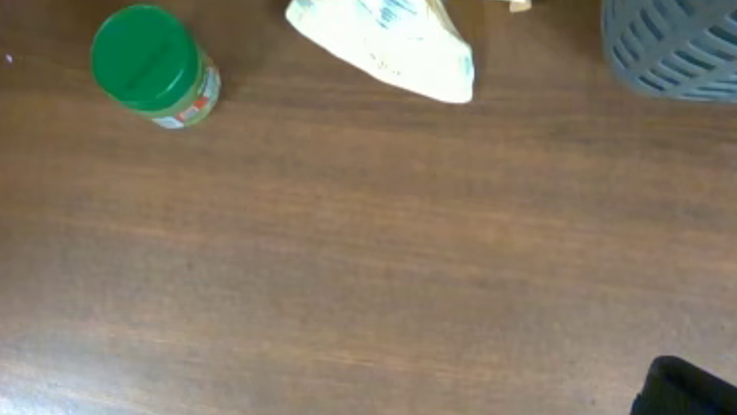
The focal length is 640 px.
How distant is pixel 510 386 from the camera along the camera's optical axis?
0.45 m

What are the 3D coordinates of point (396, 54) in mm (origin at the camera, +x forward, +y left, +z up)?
(430, -18, 103)

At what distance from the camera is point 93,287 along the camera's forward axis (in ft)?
1.54

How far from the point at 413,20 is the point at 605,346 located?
0.828 ft

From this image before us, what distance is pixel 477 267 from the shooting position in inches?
18.02

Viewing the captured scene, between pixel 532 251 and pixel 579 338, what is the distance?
6.5 cm

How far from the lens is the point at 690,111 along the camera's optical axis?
0.46 meters

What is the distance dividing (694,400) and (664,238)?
1.305ft

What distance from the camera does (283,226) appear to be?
0.47 metres

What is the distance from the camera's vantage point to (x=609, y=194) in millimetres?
457

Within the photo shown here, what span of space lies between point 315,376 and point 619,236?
0.23 metres

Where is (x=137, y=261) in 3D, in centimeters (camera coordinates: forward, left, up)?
(46.9, 17.3, -4.1)

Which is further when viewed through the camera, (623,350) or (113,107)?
(113,107)

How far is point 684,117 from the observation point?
0.46m

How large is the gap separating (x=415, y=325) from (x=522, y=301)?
7.5cm

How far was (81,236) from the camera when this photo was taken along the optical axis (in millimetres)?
473

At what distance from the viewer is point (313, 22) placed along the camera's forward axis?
444 mm

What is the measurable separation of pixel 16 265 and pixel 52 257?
3.0 centimetres

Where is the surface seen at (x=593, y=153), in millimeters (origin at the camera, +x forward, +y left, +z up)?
(460, -156, 38)
